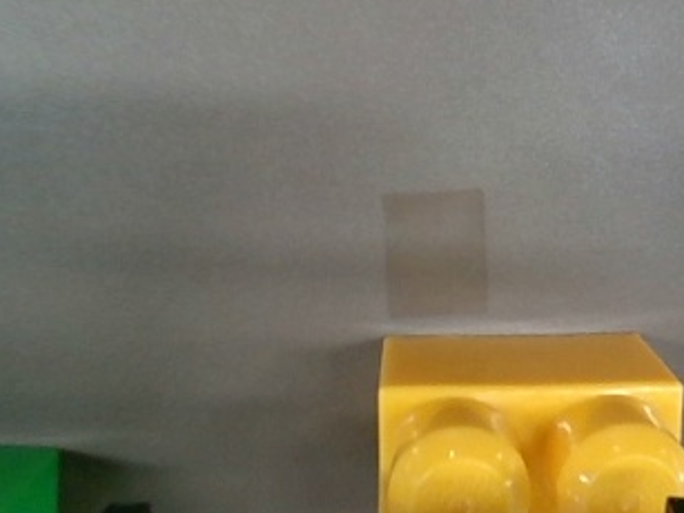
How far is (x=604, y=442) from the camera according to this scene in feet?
0.525

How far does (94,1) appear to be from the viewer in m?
0.199

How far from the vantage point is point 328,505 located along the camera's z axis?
0.216m

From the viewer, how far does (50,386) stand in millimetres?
215

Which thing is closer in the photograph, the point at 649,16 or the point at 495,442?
the point at 495,442

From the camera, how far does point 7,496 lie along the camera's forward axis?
0.196m

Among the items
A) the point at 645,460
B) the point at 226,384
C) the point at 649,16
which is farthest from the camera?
the point at 226,384

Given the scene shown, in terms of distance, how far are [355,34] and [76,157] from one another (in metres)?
0.069

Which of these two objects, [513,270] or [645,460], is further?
[513,270]

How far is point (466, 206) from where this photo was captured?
0.662 feet

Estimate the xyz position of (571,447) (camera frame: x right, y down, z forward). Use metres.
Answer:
(0.044, 0.036, 0.163)

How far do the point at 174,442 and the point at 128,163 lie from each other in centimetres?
6.7

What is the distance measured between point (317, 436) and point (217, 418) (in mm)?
24

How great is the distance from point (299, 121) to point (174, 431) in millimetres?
79

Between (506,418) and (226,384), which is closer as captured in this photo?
(506,418)

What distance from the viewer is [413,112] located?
0.199 metres

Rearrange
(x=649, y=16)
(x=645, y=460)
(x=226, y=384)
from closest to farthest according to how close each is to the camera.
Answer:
(x=645, y=460)
(x=649, y=16)
(x=226, y=384)

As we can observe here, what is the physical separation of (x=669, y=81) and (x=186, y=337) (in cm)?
12.9

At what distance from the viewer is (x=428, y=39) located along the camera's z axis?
7.70 inches

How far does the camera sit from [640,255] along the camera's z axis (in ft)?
0.660

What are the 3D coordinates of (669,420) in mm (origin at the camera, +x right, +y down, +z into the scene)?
(67, 34, 171)

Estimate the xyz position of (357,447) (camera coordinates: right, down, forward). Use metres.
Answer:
(0.004, 0.046, 0.213)
